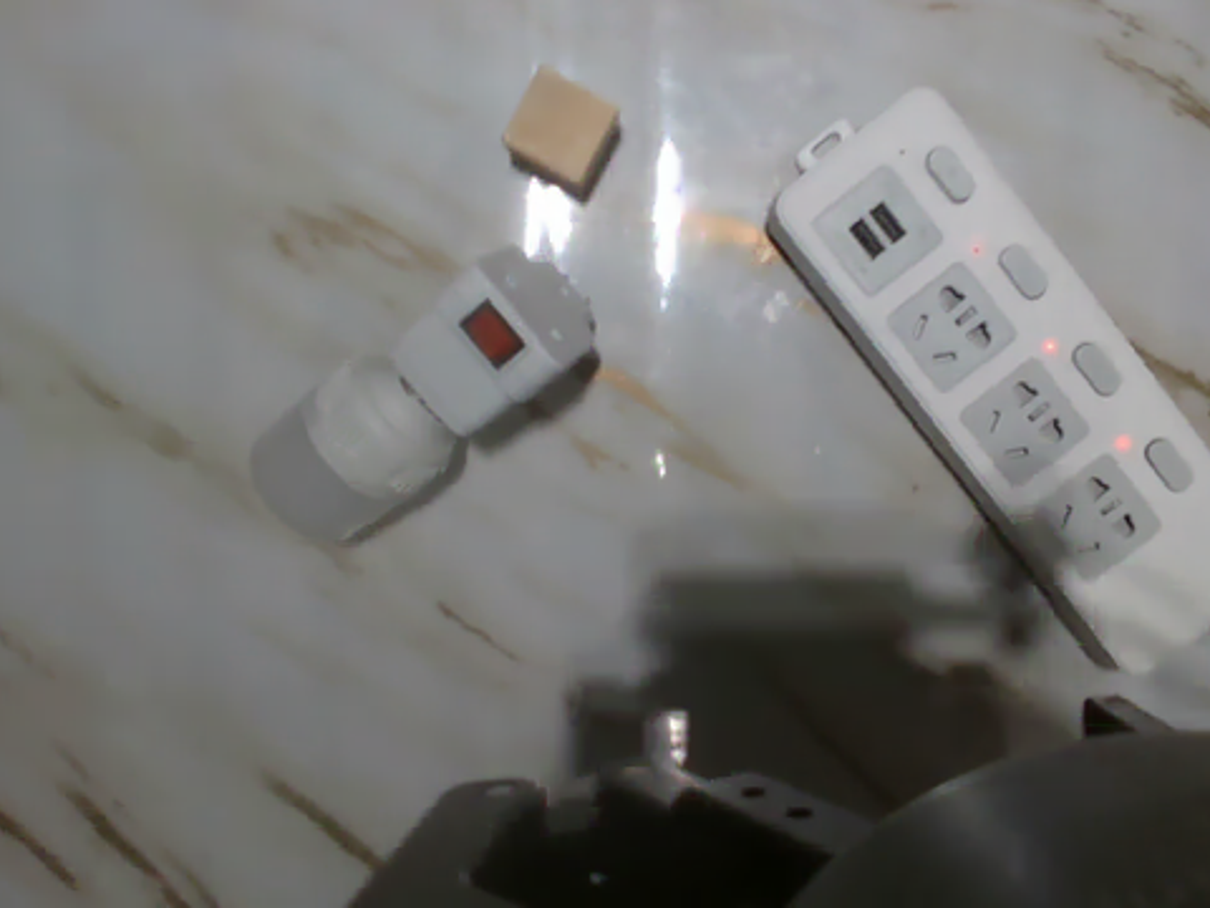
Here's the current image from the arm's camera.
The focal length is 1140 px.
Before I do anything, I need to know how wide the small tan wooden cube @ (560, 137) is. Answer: ~3.3cm.
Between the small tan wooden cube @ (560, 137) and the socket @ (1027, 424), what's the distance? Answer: ~18.7cm.
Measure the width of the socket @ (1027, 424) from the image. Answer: ~3.3cm.
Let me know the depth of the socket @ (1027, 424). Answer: ~39.4cm.
